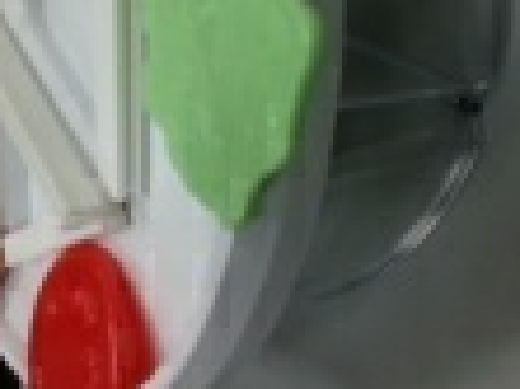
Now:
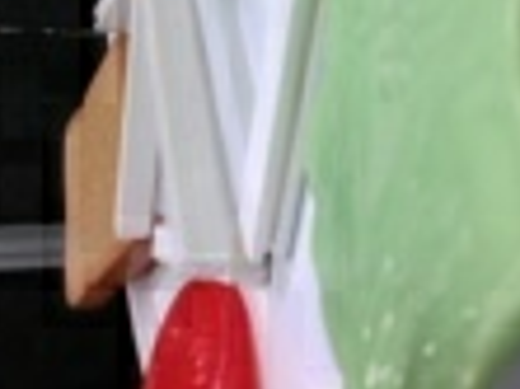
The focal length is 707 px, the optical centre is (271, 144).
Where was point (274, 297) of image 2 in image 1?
[138, 232]
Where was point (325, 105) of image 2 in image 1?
[155, 62]
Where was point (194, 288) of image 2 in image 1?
[61, 265]
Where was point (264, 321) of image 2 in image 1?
[133, 256]
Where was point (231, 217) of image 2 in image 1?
[93, 177]
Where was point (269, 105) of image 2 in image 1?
[109, 78]
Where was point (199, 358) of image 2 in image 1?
[84, 309]
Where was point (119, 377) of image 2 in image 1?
out of view
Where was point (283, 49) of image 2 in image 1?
[113, 33]
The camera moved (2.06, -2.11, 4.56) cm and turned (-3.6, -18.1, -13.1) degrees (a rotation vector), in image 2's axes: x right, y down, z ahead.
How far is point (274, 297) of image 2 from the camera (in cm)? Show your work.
In image 1: (138, 232)
Lens distortion: small
With the camera's turn undone = (138, 232) rotated by (3.6, 18.1, 13.1) degrees = (350, 180)
Disparity in y = 180 - 297 = -117 px
Pixels from centre = 180 - 144 = 36 px
Depth = (focal length * move down - pixels from centre * move ahead) / disparity = (707 * (-2.11) - 36 * 4.56) / (-117) = (-1491.77 - 164.16) / (-117) = -1655.93 / (-117) = 14.2 cm
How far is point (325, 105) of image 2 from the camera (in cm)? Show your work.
In image 1: (155, 62)
Lens distortion: small
With the camera's turn undone = (155, 62) rotated by (3.6, 18.1, 13.1) degrees = (406, 18)
Disparity in y = 18 - 105 = -87 px
Pixels from centre = 18 - 144 = -126 px
Depth = (focal length * move down - pixels from centre * move ahead) / disparity = (707 * (-2.11) - (-126) * 4.56) / (-87) = (-1491.77 - (-574.56)) / (-87) = -917.21 / (-87) = 10.5 cm
